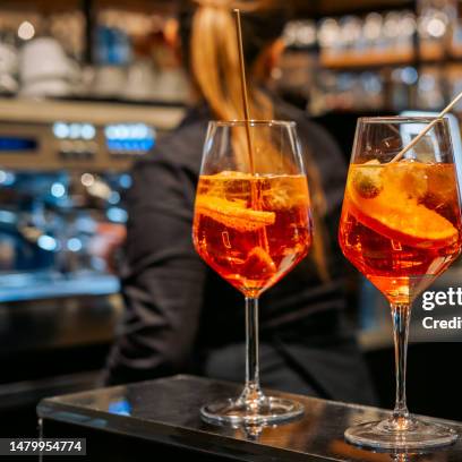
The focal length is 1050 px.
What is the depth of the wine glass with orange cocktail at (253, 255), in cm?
105.1
